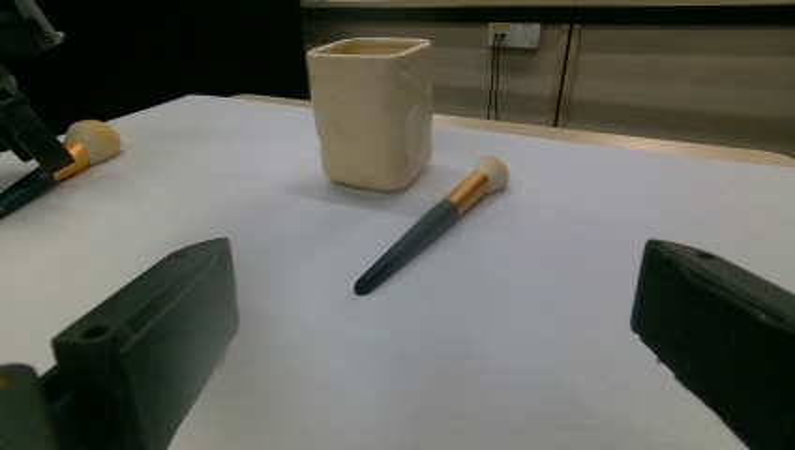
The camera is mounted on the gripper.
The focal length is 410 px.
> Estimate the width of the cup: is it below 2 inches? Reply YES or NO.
NO
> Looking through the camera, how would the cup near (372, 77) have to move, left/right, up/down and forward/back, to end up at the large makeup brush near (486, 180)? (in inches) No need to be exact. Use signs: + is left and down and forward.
[-3, +3, +1]
